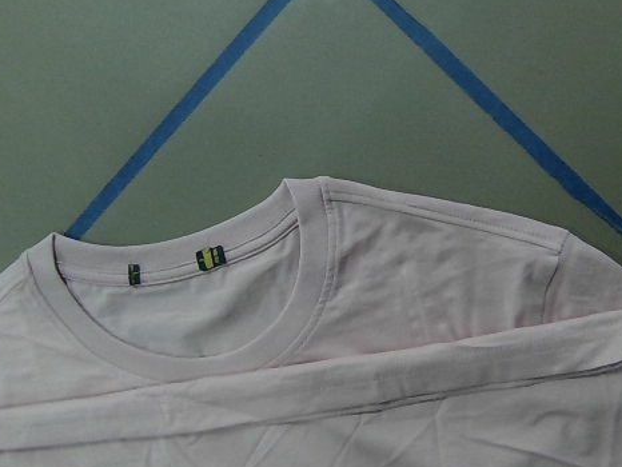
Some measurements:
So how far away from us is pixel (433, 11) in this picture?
33.2 centimeters
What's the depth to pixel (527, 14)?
32.0 centimeters
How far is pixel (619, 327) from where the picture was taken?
30.9 centimeters
